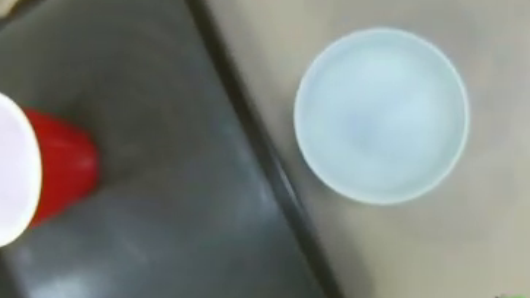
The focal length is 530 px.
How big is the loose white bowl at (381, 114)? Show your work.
Actual size: about 11.5 cm
Edge pixels: (381, 28), (381, 205)
Size in the image = 205 - 28 = 177 px
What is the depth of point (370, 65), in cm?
36.9
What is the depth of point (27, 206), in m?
0.282
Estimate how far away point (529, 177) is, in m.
0.377
